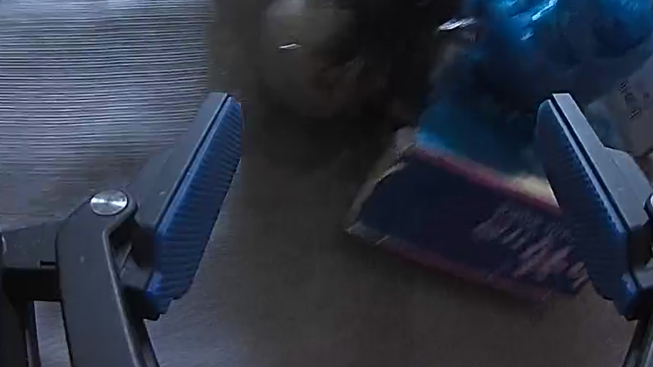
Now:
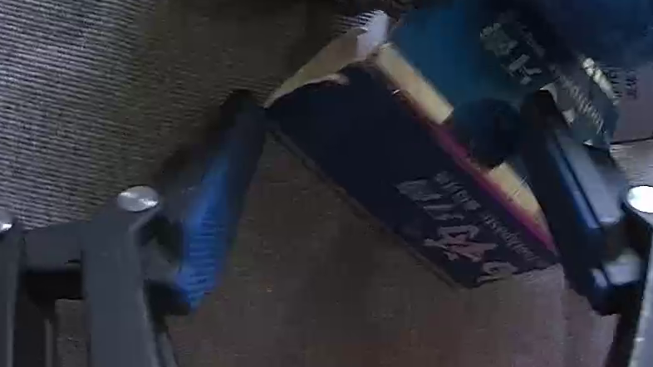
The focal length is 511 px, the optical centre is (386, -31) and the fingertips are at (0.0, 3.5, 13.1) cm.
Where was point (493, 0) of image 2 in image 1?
[468, 88]
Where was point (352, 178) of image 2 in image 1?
[435, 242]
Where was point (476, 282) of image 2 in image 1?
[572, 289]
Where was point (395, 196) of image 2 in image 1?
[474, 244]
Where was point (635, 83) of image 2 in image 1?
[649, 94]
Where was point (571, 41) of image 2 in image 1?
[526, 100]
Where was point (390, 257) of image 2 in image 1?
[487, 297]
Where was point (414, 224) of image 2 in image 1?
[502, 262]
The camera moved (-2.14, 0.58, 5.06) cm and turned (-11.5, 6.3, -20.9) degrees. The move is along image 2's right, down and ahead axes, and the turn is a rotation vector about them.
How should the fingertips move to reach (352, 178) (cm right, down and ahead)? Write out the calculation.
In image 1: (435, 242)
Lens distortion: too large to triangulate
Depth ≈ 11.9 cm
Right of the camera ≈ -0.8 cm
Down from the camera ≈ 5.2 cm
From the fingertips = (right, down, depth) - fingertips = (-0.8, 5.2, 11.9) - (0.0, 3.5, 13.1) = (-0.8, 1.7, -1.2) cm
Would the fingertips close on that exact spot? maybe
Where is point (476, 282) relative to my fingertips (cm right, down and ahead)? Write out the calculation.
In image 1: (572, 289)
Lens distortion: too large to triangulate
Depth ≈ 12.8 cm
Right of the camera ≈ 2.7 cm
Down from the camera ≈ 9.2 cm
From the fingertips = (right, down, depth) - fingertips = (2.7, 9.2, 12.8) - (0.0, 3.5, 13.1) = (2.7, 5.7, -0.3) cm
Would the fingertips close on that exact spot? no
